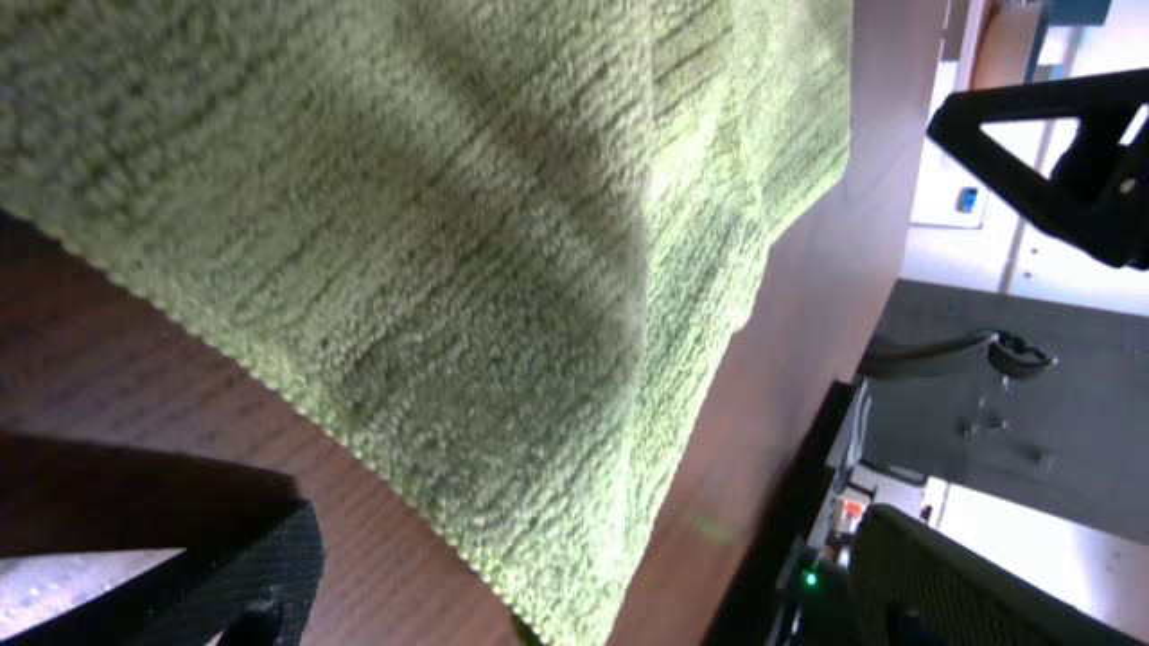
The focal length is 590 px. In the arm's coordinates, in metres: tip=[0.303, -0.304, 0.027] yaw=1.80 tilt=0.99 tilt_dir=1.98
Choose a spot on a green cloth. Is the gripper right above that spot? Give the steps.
Green cloth: at (449, 198)
Where the gripper would land: (419, 461)
Error right in the image ~ 0.003 m
Error up in the image ~ 0.052 m
Image right, in the arm's axes = (cos(yaw), sin(yaw)) = (cos(1.80), sin(1.80)) = (-0.227, 0.974)
Image up, in the arm's axes = (-sin(yaw), cos(yaw)) = (-0.974, -0.227)
Move = error right * image right + error up * image up = 0.003 * (-0.227, 0.974) + 0.052 * (-0.974, -0.227) = (-0.051, -0.009) m
Goal = tip + move = (0.303, -0.304) + (-0.051, -0.009) = (0.252, -0.313) m
Length of the move = sqrt((-0.051)**2 + (-0.009)**2) = 0.052 m
Lined up (within 0.02 m)? 0.052 >= 0.02, so no
